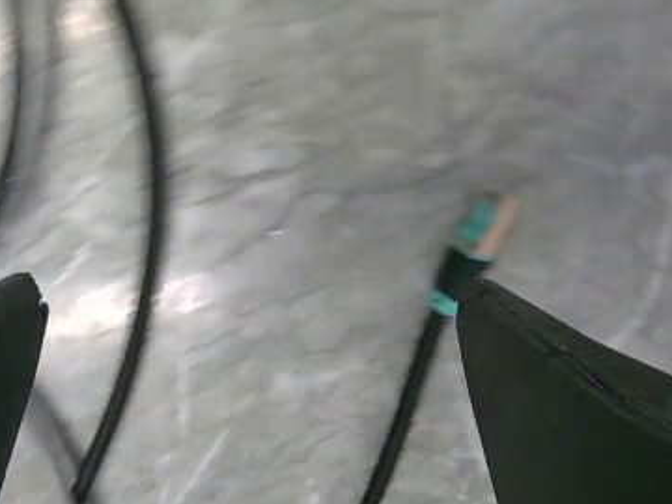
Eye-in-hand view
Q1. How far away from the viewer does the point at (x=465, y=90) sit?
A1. Around 234mm.

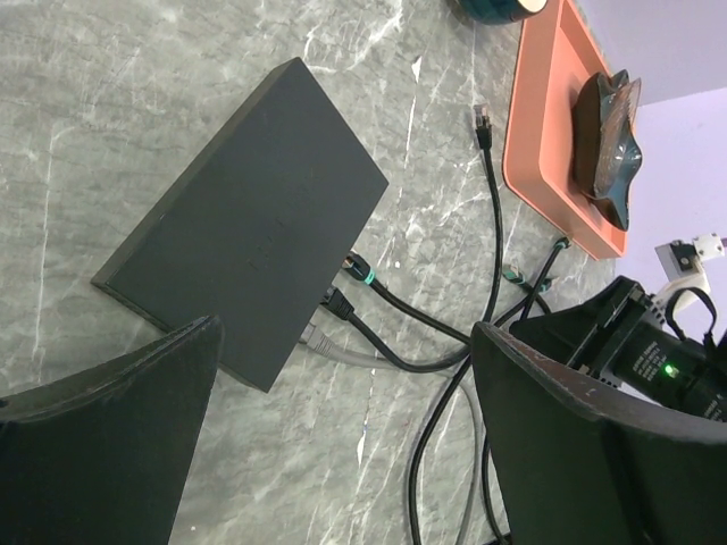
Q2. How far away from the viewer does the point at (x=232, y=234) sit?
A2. Around 220mm.

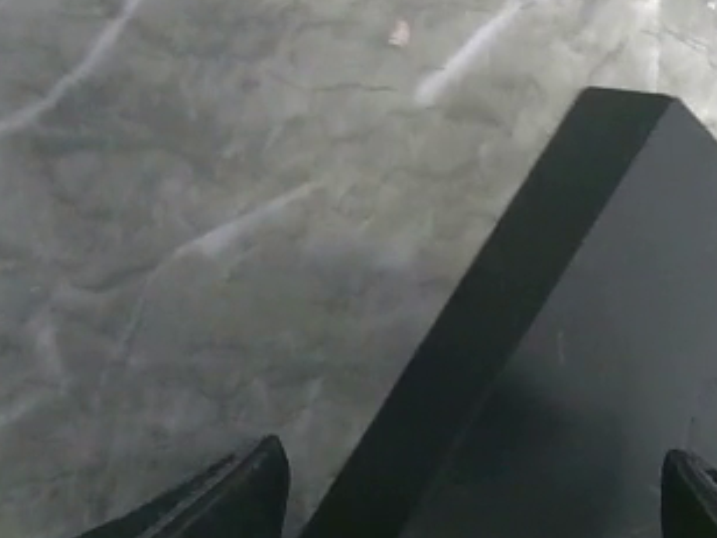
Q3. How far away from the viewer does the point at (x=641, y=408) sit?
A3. Around 157mm.

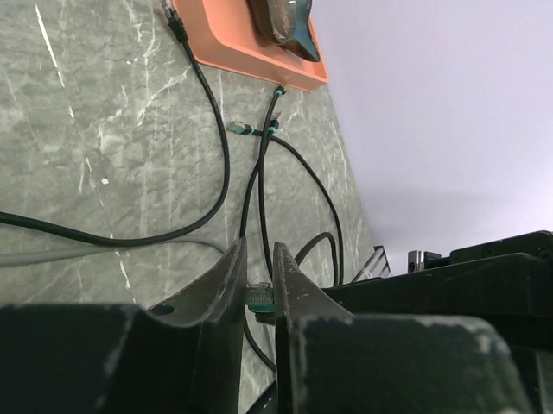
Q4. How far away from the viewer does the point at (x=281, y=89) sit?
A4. Around 523mm.

